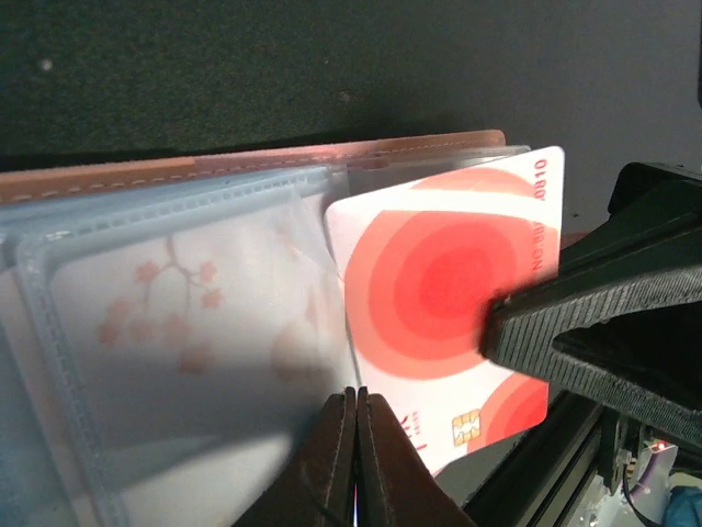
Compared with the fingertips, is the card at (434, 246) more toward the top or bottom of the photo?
Top.
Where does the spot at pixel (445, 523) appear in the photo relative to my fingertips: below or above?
Below.
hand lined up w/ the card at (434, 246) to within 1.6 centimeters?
Nope.
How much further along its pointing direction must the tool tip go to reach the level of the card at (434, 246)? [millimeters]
15
